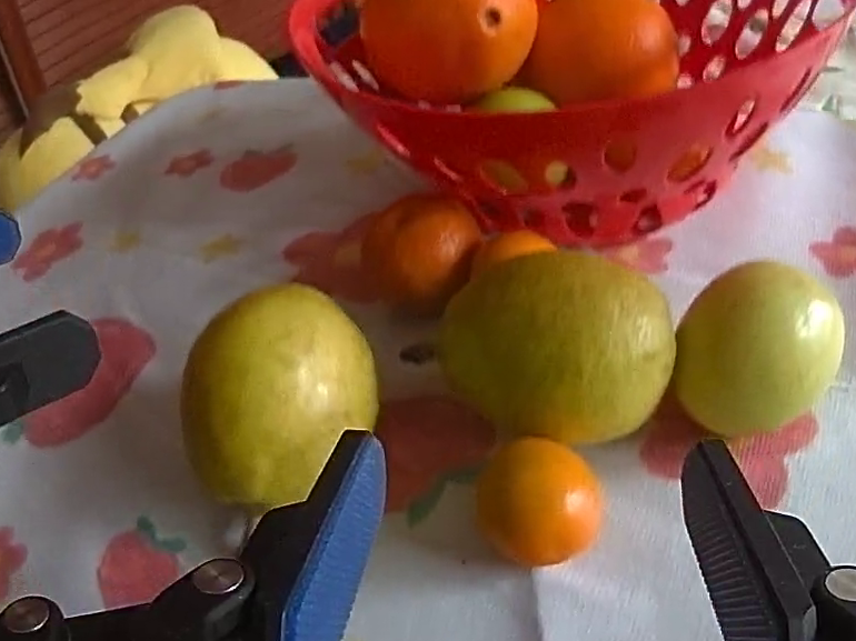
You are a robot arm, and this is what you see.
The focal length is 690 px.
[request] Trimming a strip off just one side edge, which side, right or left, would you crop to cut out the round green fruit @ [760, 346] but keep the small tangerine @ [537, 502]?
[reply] Right
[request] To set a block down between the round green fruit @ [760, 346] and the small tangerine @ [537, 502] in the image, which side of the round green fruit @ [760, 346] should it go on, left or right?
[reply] Left
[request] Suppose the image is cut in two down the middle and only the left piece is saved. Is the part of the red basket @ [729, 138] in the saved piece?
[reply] No
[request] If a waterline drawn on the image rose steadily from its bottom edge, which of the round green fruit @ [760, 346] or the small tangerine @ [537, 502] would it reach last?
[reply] The round green fruit
